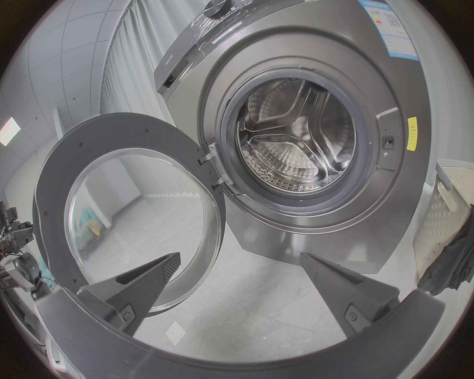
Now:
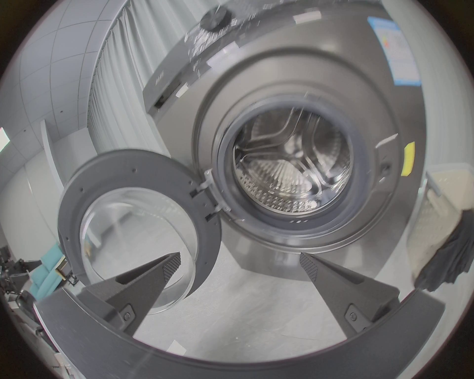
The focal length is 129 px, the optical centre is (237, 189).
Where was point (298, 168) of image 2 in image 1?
[305, 152]
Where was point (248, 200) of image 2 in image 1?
[252, 177]
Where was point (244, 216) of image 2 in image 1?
[247, 191]
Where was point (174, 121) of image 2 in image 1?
[182, 98]
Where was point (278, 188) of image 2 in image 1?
[285, 172]
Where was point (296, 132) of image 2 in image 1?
[303, 115]
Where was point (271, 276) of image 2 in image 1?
[271, 260]
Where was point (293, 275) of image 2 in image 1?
[293, 259]
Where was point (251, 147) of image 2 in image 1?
[258, 129]
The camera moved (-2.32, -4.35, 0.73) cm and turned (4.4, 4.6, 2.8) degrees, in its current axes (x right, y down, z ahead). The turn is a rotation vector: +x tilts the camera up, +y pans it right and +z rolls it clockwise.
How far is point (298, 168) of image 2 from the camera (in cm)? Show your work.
Match in image 1: (305, 152)
Lens distortion: too large to triangulate
Estimated depth ≈ 50.1 cm
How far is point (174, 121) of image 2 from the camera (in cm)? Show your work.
Match in image 1: (182, 98)
Lens distortion: too large to triangulate
Estimated depth ≈ 28.2 cm
